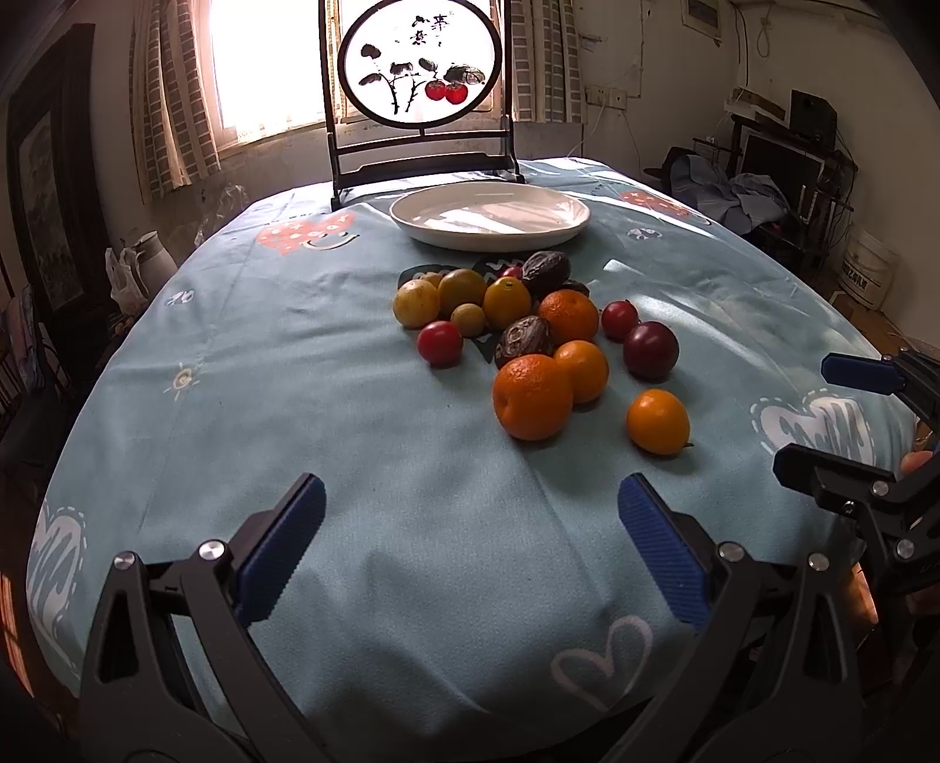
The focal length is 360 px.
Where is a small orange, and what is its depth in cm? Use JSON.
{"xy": [582, 358], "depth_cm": 20.1}
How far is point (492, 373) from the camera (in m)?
0.240
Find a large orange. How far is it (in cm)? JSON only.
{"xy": [533, 398], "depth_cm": 17.7}
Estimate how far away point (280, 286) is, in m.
0.343
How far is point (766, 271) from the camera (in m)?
0.365
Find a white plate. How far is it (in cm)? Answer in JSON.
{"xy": [474, 215], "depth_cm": 46.6}
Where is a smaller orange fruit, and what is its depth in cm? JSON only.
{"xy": [657, 419], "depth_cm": 17.1}
